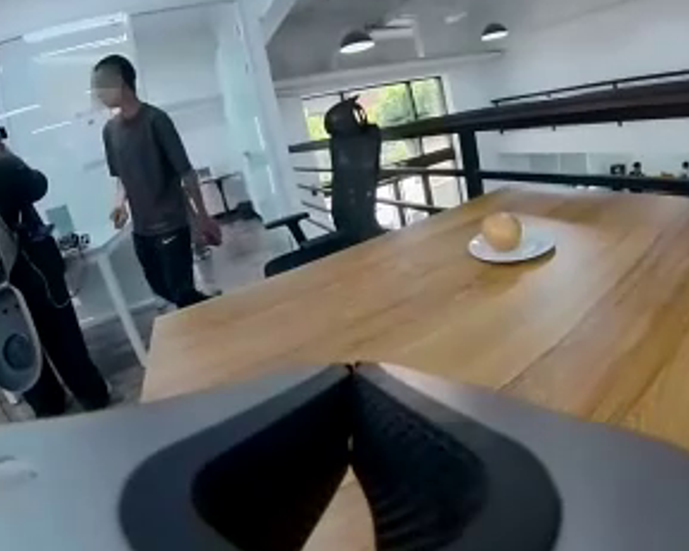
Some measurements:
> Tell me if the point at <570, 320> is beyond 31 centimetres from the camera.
Yes.
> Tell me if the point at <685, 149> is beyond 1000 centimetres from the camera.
No.
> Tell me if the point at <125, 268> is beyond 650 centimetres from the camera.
No.
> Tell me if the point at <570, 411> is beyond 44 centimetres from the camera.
No.
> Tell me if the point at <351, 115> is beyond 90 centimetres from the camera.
Yes.
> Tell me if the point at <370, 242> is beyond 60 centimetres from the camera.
Yes.
